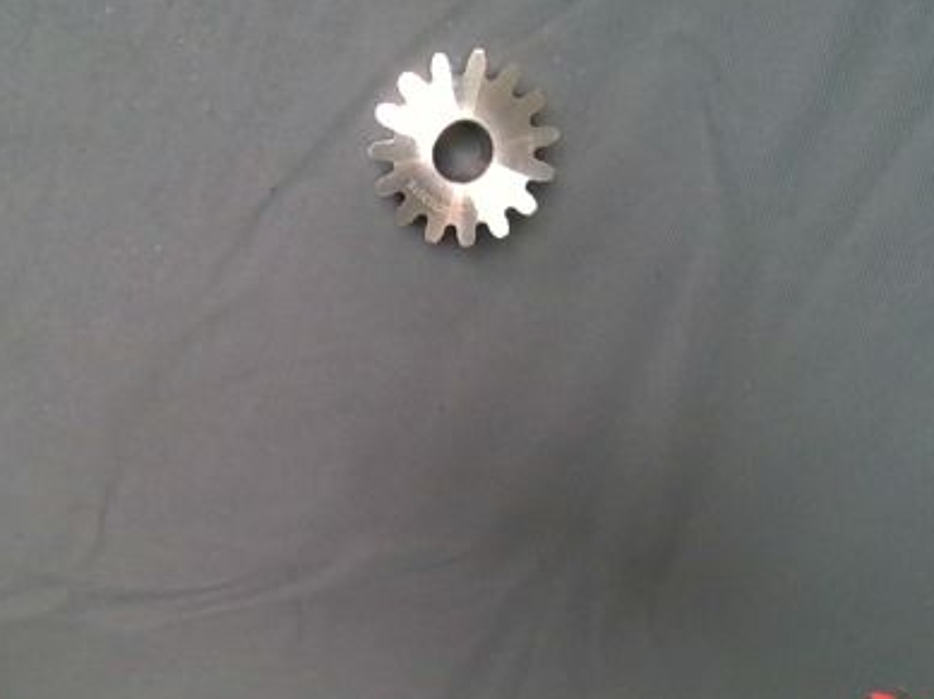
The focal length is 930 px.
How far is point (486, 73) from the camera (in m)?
0.267
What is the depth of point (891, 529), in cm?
32.8
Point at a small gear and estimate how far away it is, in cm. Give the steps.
Pixel: (457, 111)
Endpoints: (422, 215), (509, 66)
Size in pixels = √((509 - 422)² + (215 - 66)²) = 173 px
Real size ≈ 4.8 cm
Distance from the camera = focal length × real size / size in pixels = 930 × 4.8 / 173 = 25.8 cm
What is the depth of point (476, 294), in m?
0.298
